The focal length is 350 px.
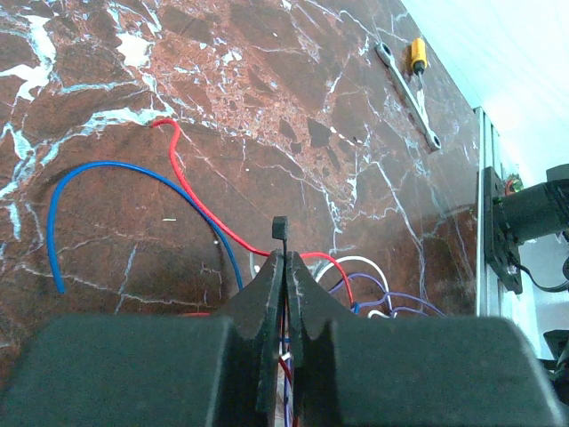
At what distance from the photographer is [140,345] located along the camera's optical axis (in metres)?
0.033

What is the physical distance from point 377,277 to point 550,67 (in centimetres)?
59.0

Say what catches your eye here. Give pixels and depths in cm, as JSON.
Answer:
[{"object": "wrench", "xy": [408, 93], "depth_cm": 38.9}]

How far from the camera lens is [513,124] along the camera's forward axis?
65.0 cm

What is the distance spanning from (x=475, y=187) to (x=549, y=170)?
0.080 m

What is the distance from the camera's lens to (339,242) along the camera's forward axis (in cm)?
21.9

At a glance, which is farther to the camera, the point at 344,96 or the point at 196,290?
the point at 344,96

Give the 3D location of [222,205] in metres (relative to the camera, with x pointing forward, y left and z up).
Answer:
(0.169, 0.030, 0.005)

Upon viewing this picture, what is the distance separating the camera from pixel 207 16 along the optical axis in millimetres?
213

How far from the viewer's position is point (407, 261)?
0.267m

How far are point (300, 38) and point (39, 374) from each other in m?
0.299

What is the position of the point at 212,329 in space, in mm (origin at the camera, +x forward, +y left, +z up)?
(34, 7, -11)

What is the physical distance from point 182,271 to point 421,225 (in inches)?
9.10

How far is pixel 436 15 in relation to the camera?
1.936 ft

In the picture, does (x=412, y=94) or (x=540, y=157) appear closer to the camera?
(x=412, y=94)

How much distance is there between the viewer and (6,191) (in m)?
0.112

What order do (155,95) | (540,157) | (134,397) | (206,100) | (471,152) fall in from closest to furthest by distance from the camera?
(134,397) < (155,95) < (206,100) < (471,152) < (540,157)

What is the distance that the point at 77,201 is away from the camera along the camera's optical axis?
0.126 meters
